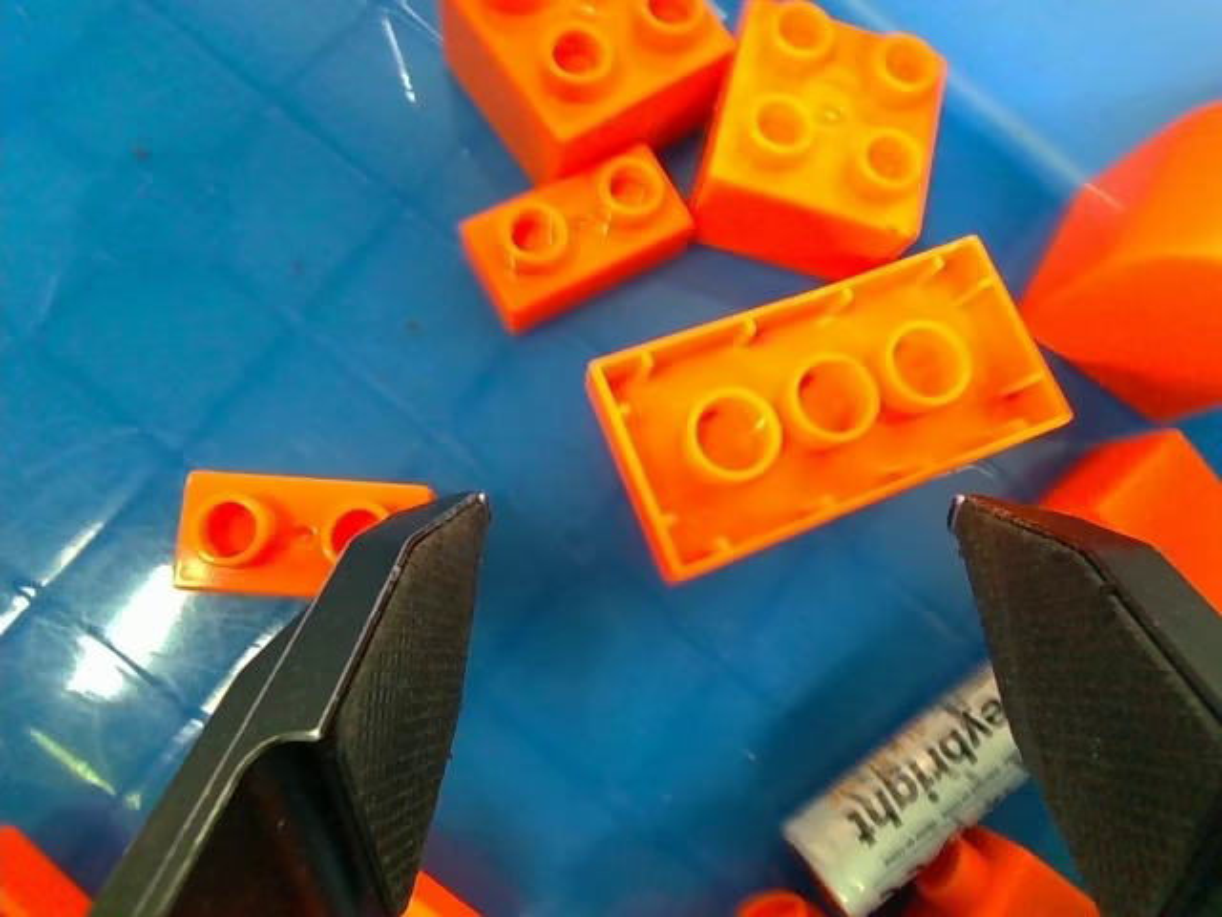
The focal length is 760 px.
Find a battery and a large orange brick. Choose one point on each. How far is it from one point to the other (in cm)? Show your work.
Battery: at (884, 820), depth ~ 10.8 cm
Large orange brick: at (812, 180), depth ~ 11.3 cm
Difference across the image ~ 9.5 cm
Depth difference = 11.3 - 10.8 = 0.5 cm
Distance = sqrt(difference across the image**2 + depth difference**2) = sqrt(9.5**2 + 0.5**2) = 9.5 cm
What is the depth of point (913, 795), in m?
0.109
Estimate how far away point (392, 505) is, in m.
0.103
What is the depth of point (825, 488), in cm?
10.8
